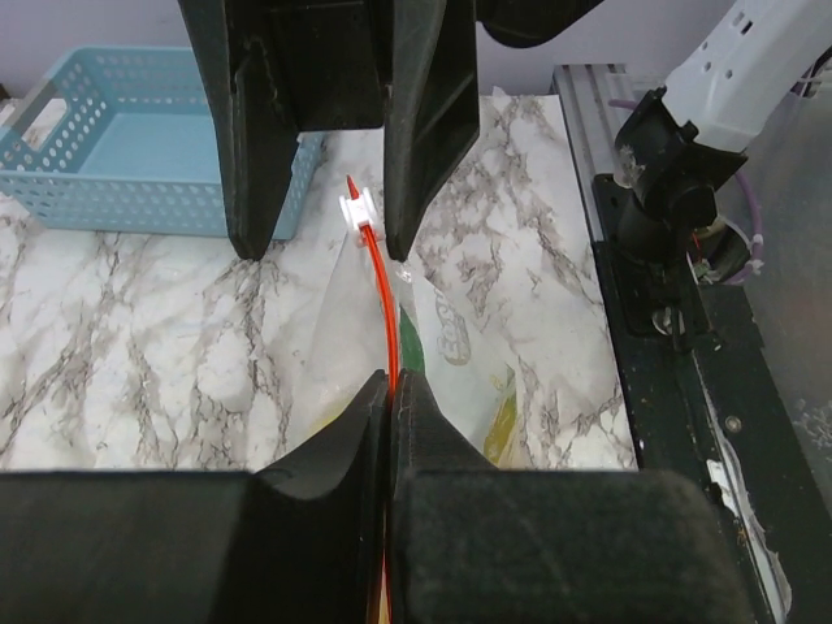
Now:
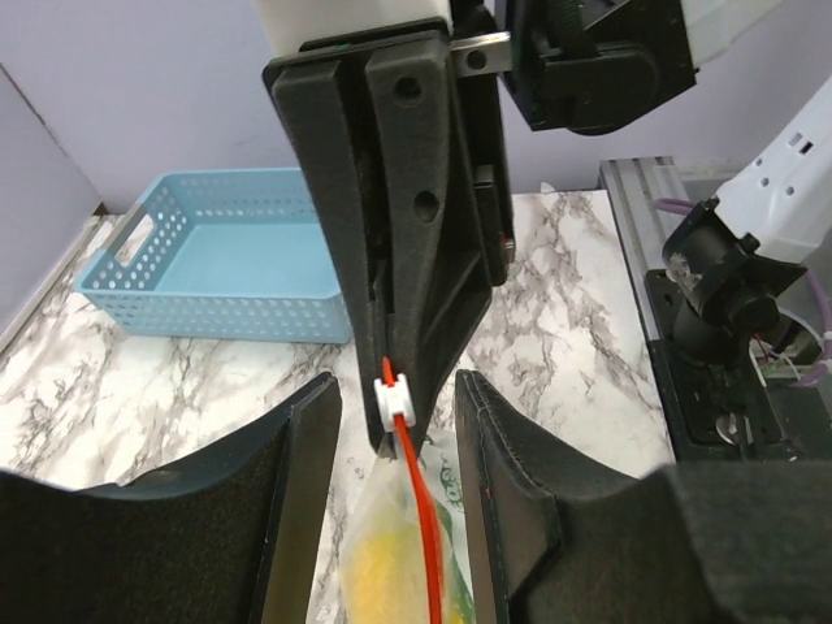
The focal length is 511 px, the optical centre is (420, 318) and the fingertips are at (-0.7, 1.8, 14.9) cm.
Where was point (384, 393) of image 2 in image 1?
[348, 206]
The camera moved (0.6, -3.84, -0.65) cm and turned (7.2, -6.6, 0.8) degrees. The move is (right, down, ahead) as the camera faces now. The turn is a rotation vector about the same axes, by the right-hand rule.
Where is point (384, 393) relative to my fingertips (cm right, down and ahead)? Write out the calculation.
In image 1: (348, 206)
Lens distortion: small
Corrected for the turn = (348, 206) rotated by (-7.2, 6.6, -0.8) degrees = (407, 273)
Shift in y = 273 - 393 = -120 px
Pixels from centre = 273 - 318 = -45 px
Depth = (focal length * move down - pixels from centre * move ahead) / shift = (511 * (-3.84) - (-45) * (-0.65)) / (-120) = (-1962.24 - 29.25) / (-120) = -1991.49 / (-120) = 16.6 cm
Right of the camera = (x - centre x) * depth / focal length = (384 - 420) * 16.6 / 511 = -1.2 cm
Down from the camera = (y - centre y) * depth / focal length = (393 - 318) * 16.6 / 511 = 2.4 cm
From the fingertips = (right, down, depth) - fingertips = (-1.2, 2.4, 16.6) - (-0.7, 1.8, 14.9) = (-0.5, 0.6, 1.7) cm
Would the fingertips close on that exact spot? maybe
